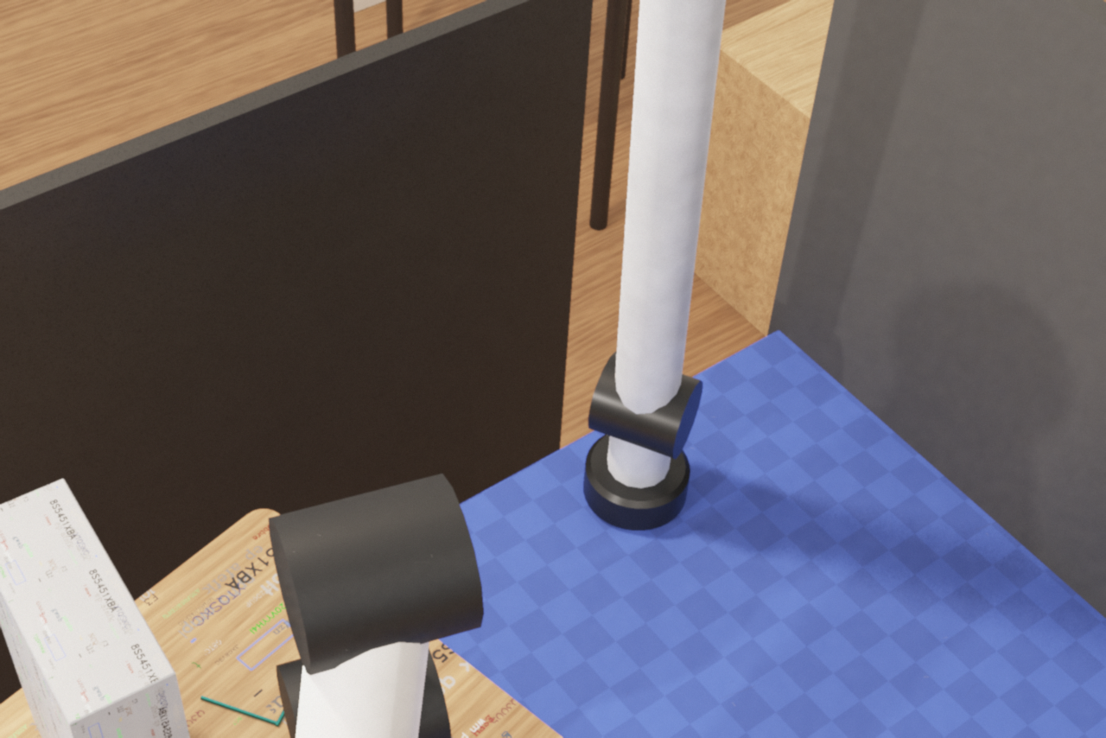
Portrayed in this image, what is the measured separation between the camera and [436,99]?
1432mm

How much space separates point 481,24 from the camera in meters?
1.409

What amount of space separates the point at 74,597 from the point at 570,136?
787mm

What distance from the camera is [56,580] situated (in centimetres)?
94.0

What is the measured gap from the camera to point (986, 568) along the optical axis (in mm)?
1259

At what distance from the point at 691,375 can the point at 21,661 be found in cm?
145.8

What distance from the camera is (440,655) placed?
1.183 metres

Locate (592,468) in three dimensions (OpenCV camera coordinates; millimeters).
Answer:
(30, 76, 1263)

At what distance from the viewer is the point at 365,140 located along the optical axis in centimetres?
140.9

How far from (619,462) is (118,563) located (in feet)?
1.858

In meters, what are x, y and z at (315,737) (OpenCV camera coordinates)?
(-0.115, 0.179, 0.807)

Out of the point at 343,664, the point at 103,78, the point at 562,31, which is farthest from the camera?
the point at 103,78

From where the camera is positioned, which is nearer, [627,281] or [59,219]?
[627,281]

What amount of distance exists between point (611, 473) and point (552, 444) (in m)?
0.653

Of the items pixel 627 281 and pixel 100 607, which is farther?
pixel 627 281

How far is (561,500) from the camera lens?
128.5cm

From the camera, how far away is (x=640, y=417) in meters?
1.190
